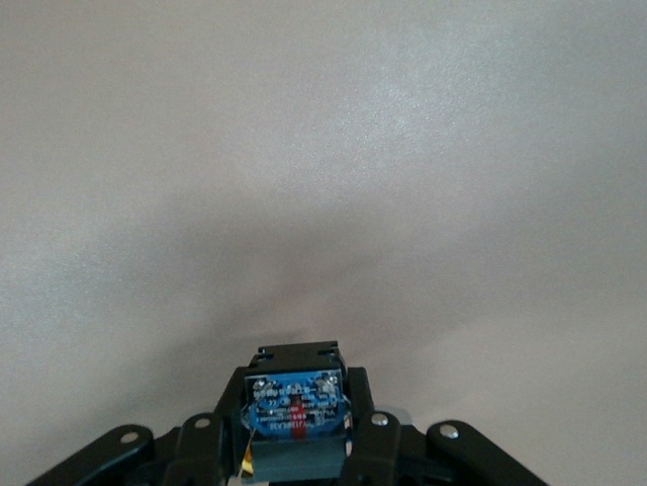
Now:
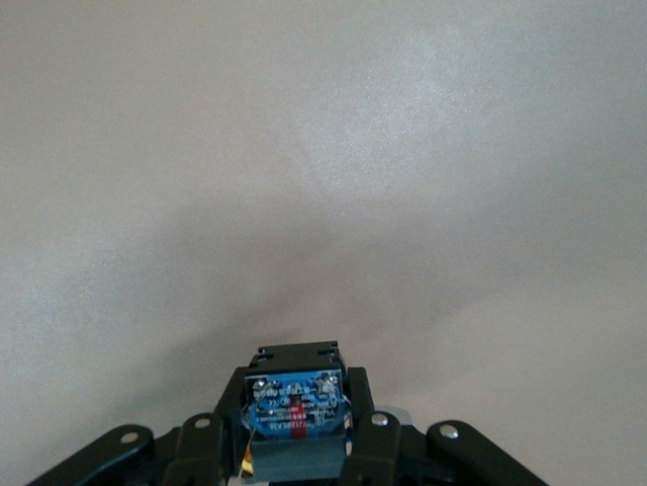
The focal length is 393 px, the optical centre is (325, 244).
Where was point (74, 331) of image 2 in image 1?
out of view
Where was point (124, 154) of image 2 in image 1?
[50, 146]
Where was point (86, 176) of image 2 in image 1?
[7, 168]
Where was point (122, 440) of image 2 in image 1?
on the gripper
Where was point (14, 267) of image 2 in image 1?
out of view
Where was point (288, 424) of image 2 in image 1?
moved
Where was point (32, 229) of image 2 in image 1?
out of view
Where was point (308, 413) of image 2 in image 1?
moved
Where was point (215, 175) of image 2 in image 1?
[150, 175]
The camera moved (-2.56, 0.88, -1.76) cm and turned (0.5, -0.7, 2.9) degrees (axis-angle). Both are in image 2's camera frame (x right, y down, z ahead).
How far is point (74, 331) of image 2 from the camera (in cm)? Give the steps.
Match in image 1: out of view, so can't triangulate
Depth by eye ≈ 22.1 cm
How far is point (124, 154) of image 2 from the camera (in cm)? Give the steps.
Match in image 1: (50, 146)
Lens distortion: small
With the camera's turn undone = (50, 146) rotated by (-0.5, 0.7, -2.9) degrees = (53, 164)
Parallax in x = 53 - 124 = -71 px
Pixels from centre = 53 - 325 = -272 px
Depth = (focal length × move right - pixels from centre × move ahead) / parallax = (393 × (-2.56) - (-272) × (-1.76)) / (-71) = (-1006.08 - 478.72) / (-71) = -1484.8 / (-71) = 20.9 cm
